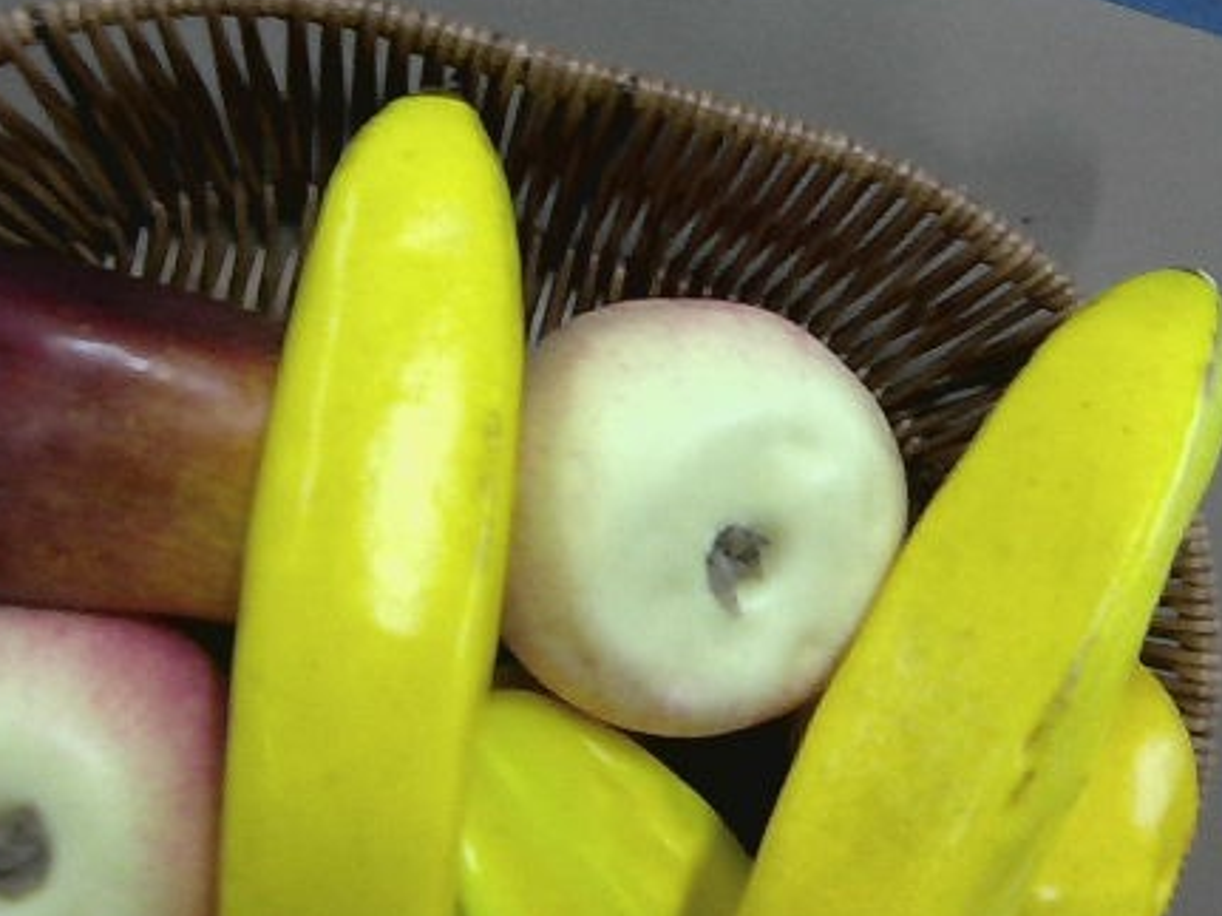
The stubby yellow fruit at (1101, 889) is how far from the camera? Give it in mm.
Roughly 225 mm.
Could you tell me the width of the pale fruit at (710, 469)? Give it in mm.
Roughly 65 mm.
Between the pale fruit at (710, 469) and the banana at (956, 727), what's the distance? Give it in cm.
Roughly 5.4 cm.
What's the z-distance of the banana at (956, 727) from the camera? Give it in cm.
Roughly 19.6 cm.
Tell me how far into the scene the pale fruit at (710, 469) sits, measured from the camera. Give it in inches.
Roughly 8.5 in.
